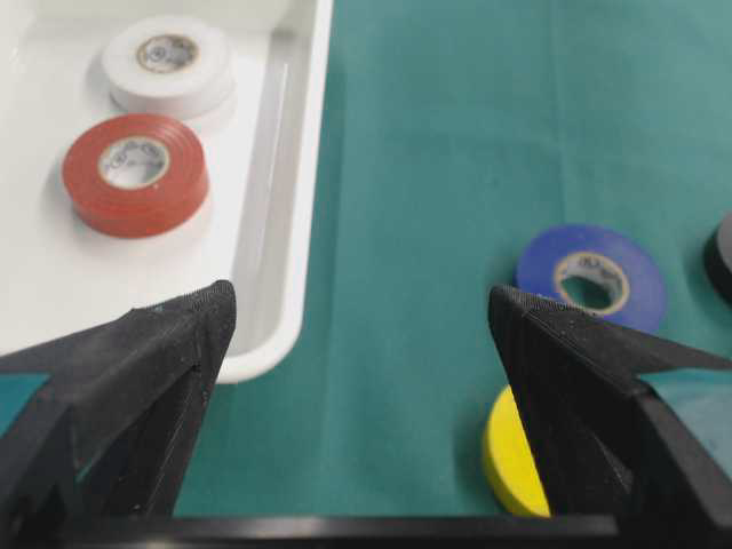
What distance separates the surface at (120,294) from the camera (centimeters)? 37.0cm
In this picture, how far from the camera is the surface at (215,316) (centimeters)? 15.0cm
The surface at (496,169) — depth (centimeters)? 42.7cm
Work out which of the surface at (418,459) and the surface at (317,198) is closer to the camera. the surface at (418,459)
At what distance from the camera does the surface at (535,229) appear (centimeters)? 40.5cm
